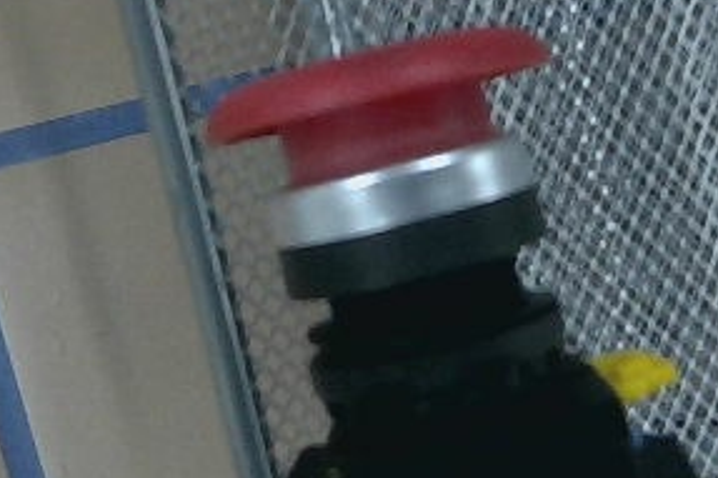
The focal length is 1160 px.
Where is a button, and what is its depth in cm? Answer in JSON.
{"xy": [379, 101], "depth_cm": 14.4}
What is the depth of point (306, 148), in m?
0.14
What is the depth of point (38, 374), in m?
0.34
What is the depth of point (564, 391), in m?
0.14
